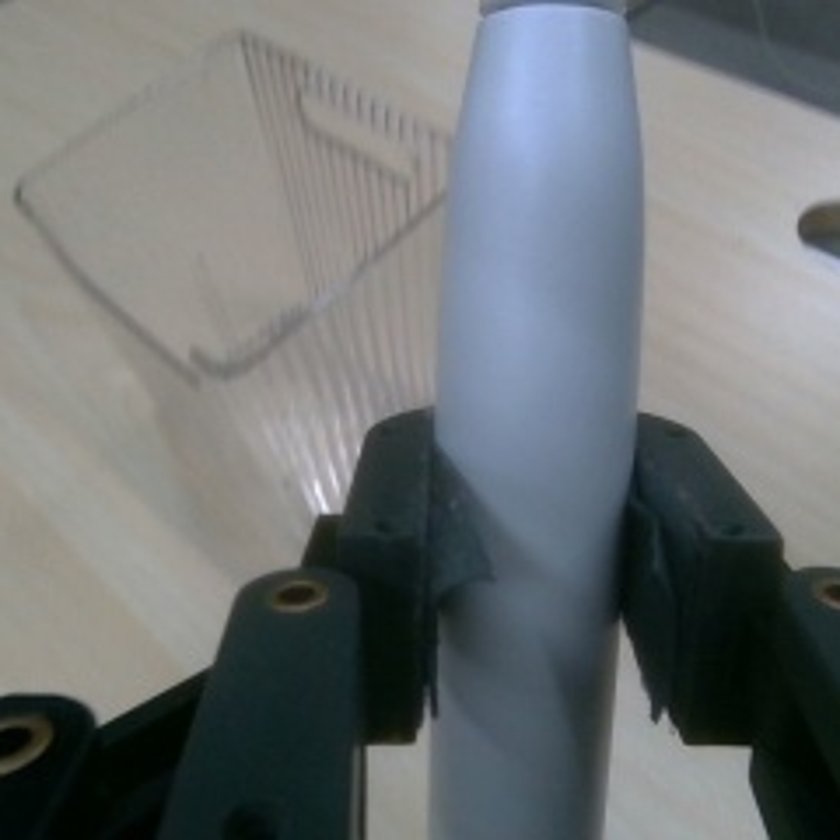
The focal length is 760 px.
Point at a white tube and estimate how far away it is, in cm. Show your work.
Position in the image: (540, 292)
Edges: (439, 417), (631, 427)
Size in the image = √((631 − 439)² + (427 − 417)²) = 192 px
Real size ≈ 2.3 cm
Depth = focal length × real size / size in the image = 760 × 2.3 / 192 = 9.1 cm
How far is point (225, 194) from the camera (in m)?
0.27
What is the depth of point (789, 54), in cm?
160.3
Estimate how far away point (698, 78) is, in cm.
43.5
